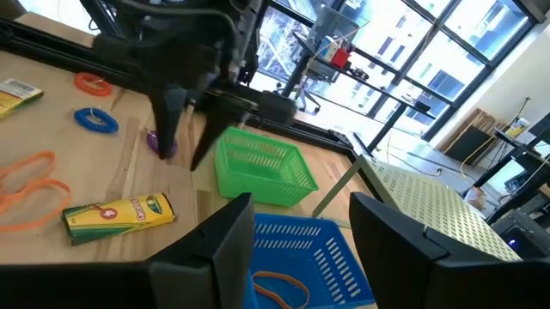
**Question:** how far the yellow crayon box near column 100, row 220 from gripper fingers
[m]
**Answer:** It's 0.25 meters.

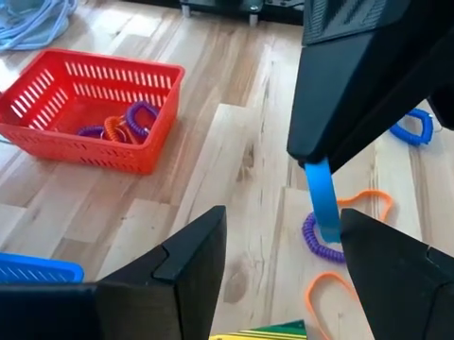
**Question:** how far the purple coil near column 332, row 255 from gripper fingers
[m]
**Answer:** It's 0.16 meters.

